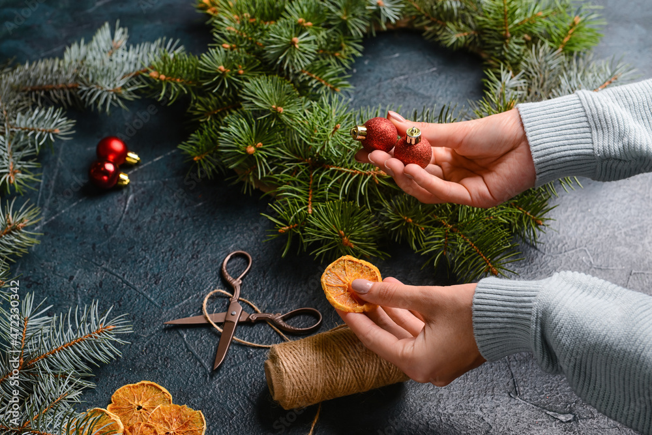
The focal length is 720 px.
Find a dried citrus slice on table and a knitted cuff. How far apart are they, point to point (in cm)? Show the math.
Dried citrus slice on table: pixel (137, 402), depth ~ 75.5 cm
Knitted cuff: pixel (559, 138), depth ~ 75.1 cm
Offset in the image plane ~ 51.7 cm
Depth offset = 75.5 - 75.1 = 0.4 cm
Straight-line distance = sqrt(offset in the image plane**2 + depth offset**2) = sqrt(51.7**2 + 0.4**2) = 51.7 cm
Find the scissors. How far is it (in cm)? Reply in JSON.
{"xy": [246, 317], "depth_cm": 81.1}
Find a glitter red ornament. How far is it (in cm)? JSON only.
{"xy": [376, 134], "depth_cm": 75.8}
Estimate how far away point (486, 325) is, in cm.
68.0
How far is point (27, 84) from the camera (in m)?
0.941
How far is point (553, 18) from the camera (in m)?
0.959
